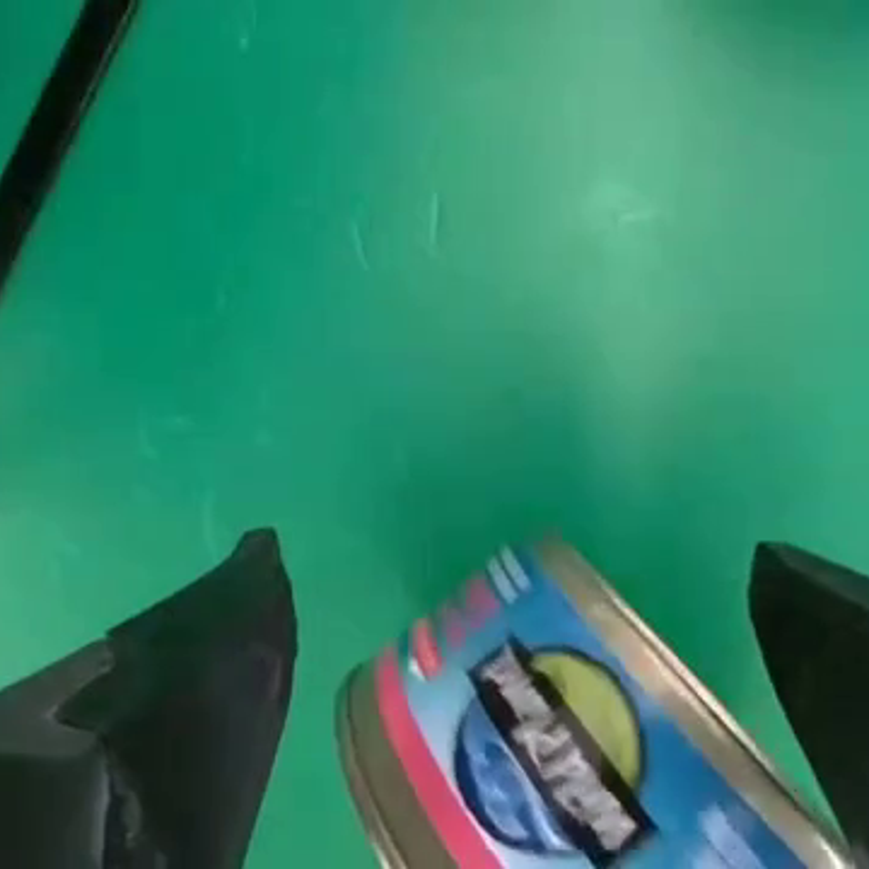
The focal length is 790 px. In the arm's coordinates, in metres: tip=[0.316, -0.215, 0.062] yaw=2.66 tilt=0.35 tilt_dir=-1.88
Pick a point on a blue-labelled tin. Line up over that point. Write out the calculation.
Blue-labelled tin: pixel (556, 727)
Where the gripper would land: (529, 572)
Error right in the picture: about 0.003 m
Error up in the picture: about -0.016 m
Picture right, in the arm's axes = (cos(yaw), sin(yaw)) = (cos(2.66), sin(2.66)) = (-0.886, 0.463)
Picture up, in the arm's axes = (-sin(yaw), cos(yaw)) = (-0.463, -0.886)
Move = error right * picture right + error up * picture up = 0.003 * (-0.886, 0.463) + (-0.016) * (-0.463, -0.886) = (0.005, 0.016) m
New position = tip + move = (0.316, -0.215) + (0.005, 0.016) = (0.321, -0.199) m
Length of the move = sqrt(0.005^2 + 0.016^2) = 0.017 m
Lined up before the move (within 0.02 m)? 0.017 < 0.02, so yes
